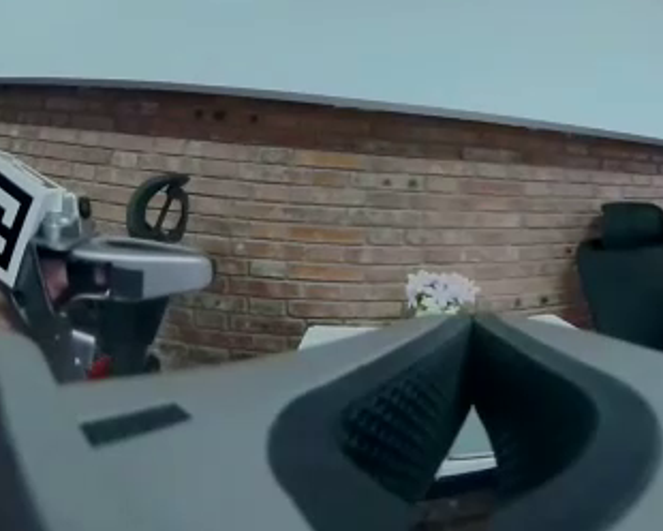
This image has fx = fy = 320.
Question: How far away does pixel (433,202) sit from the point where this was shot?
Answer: 1025 mm.

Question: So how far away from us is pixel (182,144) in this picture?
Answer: 1077 mm.

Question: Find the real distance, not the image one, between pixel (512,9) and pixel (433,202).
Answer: 760 mm.

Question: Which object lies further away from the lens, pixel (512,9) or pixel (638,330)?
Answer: Pixel (638,330).

